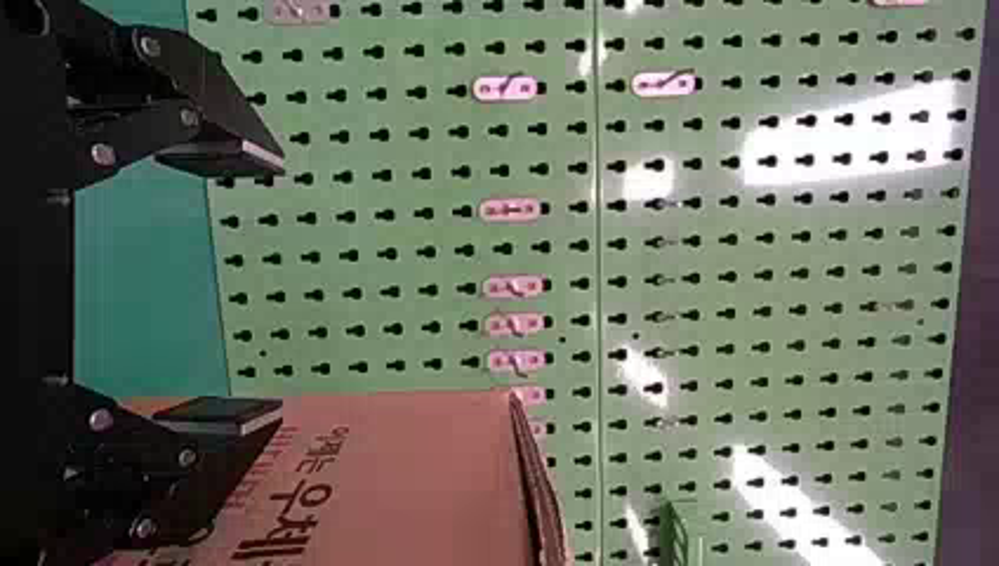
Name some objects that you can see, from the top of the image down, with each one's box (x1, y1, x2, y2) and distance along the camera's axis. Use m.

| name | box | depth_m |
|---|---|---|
| green metal pegboard | [598, 0, 985, 566] | 0.649 |
| green metal pegboard | [191, 0, 598, 554] | 0.644 |
| pink pegboard hook | [631, 68, 697, 97] | 0.625 |
| pink pegboard hook | [471, 73, 540, 104] | 0.621 |
| pink pegboard hook | [478, 198, 542, 224] | 0.645 |
| pink pegboard hook | [483, 276, 547, 300] | 0.661 |
| pink pegboard hook | [485, 311, 544, 337] | 0.669 |
| pink pegboard hook | [488, 349, 547, 377] | 0.679 |
| pink pegboard hook | [514, 387, 547, 408] | 0.689 |

